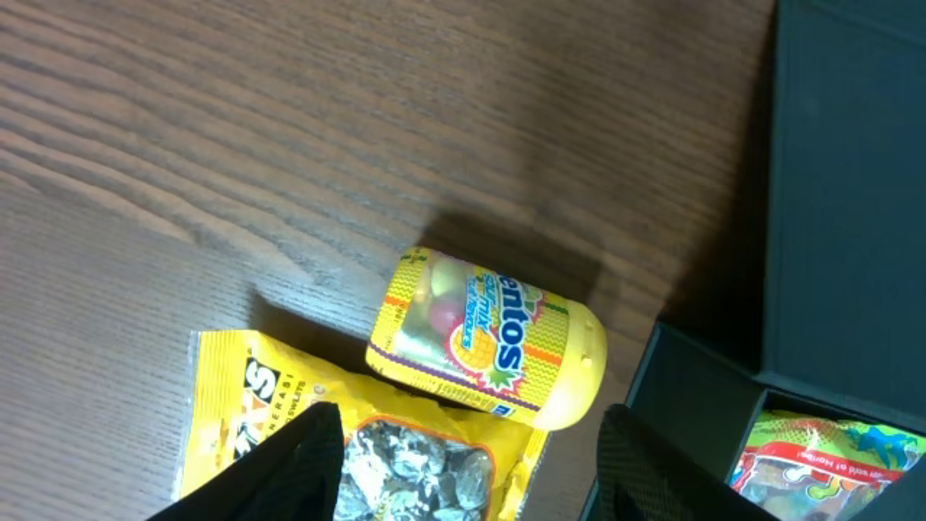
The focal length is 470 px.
Measured in the wrist cam image, the gummy bag @ (442, 462)'s vertical distance from the end effector's aim line is 104 mm down.
To bring the tool in line with the gummy bag @ (442, 462), nudge it left.
To line up with the lid @ (844, 353), the gripper must shift right.
